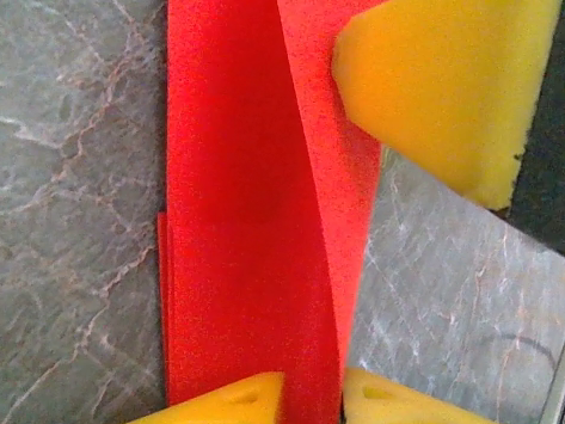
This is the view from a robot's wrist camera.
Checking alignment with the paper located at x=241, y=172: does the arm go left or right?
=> Left
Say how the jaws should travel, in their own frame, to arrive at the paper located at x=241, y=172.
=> Left: 1.4 cm, then up: 4.0 cm, then forward: 1.9 cm
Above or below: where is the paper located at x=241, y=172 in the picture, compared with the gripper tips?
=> Above
